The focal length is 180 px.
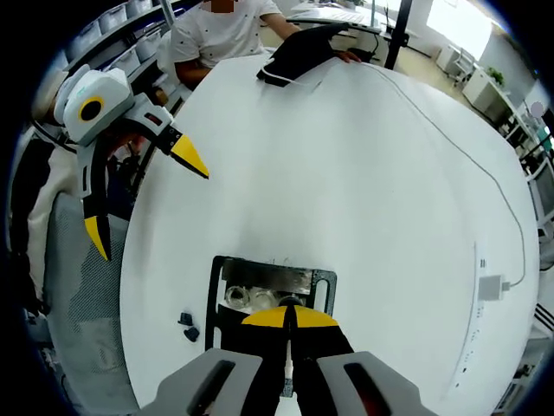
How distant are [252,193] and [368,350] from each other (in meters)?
0.238

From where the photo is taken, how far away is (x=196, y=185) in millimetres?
230

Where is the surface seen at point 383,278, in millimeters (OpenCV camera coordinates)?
(111, 68, 183)

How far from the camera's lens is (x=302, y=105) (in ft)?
0.866

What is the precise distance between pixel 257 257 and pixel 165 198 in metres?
0.167

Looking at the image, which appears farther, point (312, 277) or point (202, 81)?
point (202, 81)

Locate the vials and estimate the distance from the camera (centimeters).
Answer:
[262, 300], 13.8 centimeters

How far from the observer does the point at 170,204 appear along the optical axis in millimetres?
225

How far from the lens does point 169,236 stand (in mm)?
212

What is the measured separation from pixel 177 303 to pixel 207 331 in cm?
5.3

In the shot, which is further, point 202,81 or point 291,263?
point 202,81

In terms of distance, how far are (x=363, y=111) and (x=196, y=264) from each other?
346 millimetres

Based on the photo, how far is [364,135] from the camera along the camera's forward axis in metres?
0.240

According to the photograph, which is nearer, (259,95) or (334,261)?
(334,261)

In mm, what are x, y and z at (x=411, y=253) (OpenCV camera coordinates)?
(156, 43, 187)

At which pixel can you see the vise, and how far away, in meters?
(213, 285), 0.187 meters

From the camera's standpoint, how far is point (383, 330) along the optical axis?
0.164 m

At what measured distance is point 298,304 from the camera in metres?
0.125

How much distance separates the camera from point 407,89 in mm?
283

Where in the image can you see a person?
(225, 34)
